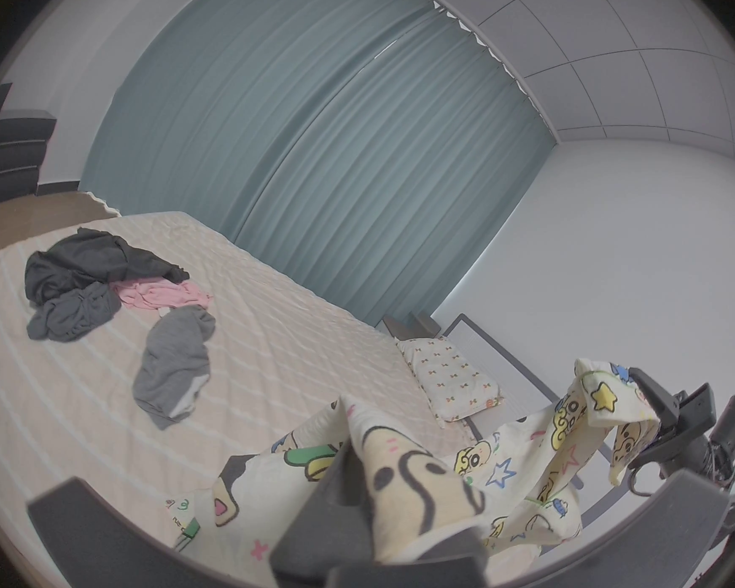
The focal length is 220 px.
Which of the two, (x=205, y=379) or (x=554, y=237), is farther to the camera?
(x=554, y=237)

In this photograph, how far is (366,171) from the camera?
54.62 inches

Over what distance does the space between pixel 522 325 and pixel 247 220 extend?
1873mm

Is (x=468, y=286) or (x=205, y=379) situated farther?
(x=468, y=286)

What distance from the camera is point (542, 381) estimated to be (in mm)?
833

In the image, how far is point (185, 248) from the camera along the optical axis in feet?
2.49

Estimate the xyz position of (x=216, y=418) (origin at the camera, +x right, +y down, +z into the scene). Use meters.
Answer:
(-0.308, 0.246, 0.349)

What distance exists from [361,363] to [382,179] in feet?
4.01

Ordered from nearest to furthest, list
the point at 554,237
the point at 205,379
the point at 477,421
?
the point at 205,379 < the point at 477,421 < the point at 554,237

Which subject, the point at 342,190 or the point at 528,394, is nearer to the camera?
the point at 528,394

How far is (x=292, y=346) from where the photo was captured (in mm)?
737

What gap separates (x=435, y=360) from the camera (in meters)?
1.24

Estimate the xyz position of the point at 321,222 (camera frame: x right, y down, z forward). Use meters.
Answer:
(-0.322, -0.496, 1.468)

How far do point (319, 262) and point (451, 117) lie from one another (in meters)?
1.49

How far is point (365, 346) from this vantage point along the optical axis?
3.702ft

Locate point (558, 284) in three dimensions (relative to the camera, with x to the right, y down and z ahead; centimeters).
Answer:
(112.6, -6.7, 102.7)

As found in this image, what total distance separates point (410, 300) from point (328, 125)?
1454 millimetres

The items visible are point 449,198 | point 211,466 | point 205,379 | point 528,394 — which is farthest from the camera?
point 449,198

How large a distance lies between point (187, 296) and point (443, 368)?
4.032 ft

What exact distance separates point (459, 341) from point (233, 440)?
1.46 metres

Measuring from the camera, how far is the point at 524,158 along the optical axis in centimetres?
149.6

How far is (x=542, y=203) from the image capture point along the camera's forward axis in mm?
1395

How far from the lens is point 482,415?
0.99m
